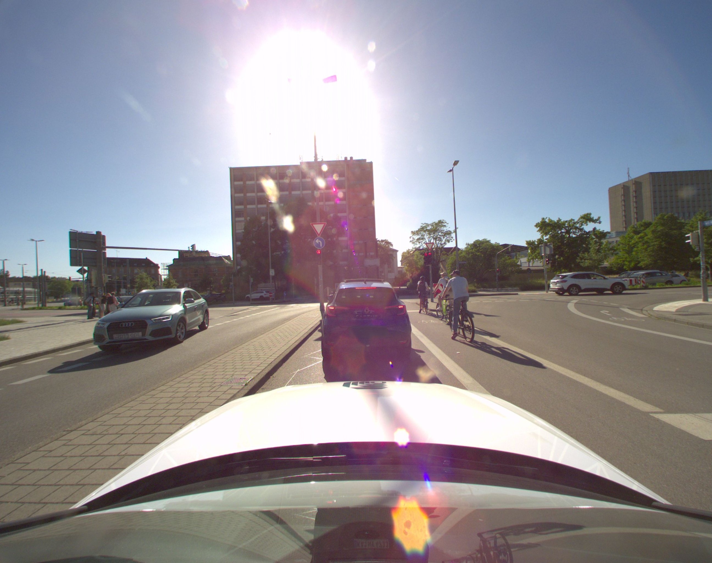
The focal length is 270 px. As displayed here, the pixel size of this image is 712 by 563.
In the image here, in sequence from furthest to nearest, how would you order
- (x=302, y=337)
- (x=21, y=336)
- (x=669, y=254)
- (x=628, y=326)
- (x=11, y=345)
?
1. (x=669, y=254)
2. (x=21, y=336)
3. (x=11, y=345)
4. (x=628, y=326)
5. (x=302, y=337)

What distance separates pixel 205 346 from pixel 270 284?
63183 mm

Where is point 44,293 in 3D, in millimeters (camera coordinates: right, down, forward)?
(-63601, 2616, 53602)

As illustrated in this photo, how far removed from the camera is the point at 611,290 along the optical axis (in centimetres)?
1844

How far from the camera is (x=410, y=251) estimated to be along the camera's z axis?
7091 cm

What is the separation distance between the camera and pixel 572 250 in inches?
1634

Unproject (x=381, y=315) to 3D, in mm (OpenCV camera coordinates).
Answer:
(380, 653, 5020)

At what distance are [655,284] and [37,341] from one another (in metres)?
42.6

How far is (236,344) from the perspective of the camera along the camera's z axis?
6985mm

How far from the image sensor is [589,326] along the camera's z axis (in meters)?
8.18

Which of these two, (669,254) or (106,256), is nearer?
(106,256)

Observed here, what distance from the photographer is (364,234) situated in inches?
3146

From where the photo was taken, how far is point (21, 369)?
5.78 meters

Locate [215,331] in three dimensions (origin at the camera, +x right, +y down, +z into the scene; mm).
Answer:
(-5159, 1804, 9449)

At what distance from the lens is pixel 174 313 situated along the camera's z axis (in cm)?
761

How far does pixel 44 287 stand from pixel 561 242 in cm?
9747

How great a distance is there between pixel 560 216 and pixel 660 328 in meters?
45.5

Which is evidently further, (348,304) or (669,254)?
(669,254)

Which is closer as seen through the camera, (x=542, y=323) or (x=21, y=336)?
(x=542, y=323)

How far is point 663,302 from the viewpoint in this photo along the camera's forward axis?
12192 millimetres

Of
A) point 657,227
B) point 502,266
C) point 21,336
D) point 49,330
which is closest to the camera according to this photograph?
point 21,336

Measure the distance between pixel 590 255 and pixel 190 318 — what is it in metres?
46.0

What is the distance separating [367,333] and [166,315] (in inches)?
236
